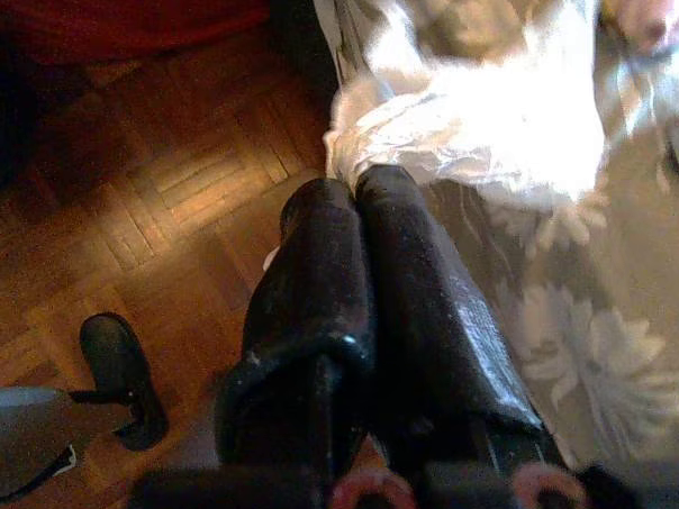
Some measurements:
- From the camera, how far is the point at (353, 176)?
- ~0.089 m
- Give the depth of the point at (38, 273) relative to the camera.
- ~0.620 m
- So how far away from us is the point at (224, 165) in this picture?
- ~0.647 m
